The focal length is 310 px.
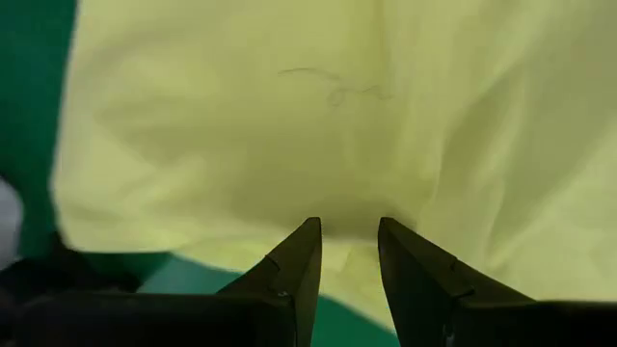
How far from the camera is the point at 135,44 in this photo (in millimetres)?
128

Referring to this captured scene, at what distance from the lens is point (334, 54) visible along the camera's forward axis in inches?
4.79

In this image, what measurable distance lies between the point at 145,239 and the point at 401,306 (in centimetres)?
13.2

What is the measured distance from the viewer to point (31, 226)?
18.0 centimetres

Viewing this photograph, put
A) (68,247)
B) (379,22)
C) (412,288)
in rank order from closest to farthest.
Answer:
(412,288) < (379,22) < (68,247)

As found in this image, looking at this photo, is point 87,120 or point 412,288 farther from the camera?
point 87,120

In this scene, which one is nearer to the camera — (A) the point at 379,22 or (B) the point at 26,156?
(A) the point at 379,22

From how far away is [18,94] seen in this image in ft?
0.534

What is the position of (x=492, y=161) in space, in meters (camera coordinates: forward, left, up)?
(0.123, -0.072, 0.006)

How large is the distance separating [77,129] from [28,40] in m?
0.056

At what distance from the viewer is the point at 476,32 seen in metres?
0.111

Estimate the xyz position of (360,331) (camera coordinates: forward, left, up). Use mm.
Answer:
(180, -28, -90)

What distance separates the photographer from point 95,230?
15.7cm

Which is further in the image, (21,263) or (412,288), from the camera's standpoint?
(21,263)

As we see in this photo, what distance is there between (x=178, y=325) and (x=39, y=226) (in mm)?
205

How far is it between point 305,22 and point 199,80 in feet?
0.162

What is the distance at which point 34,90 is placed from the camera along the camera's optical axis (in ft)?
0.527

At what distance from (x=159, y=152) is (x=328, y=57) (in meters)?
0.086

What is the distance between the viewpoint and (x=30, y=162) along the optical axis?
17.4 cm

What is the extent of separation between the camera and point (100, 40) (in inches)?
5.11

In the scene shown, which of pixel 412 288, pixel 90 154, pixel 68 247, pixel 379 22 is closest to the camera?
pixel 412 288

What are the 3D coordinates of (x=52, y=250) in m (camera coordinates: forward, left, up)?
(0.182, 0.153, -0.043)

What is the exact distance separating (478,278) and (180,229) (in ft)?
0.434
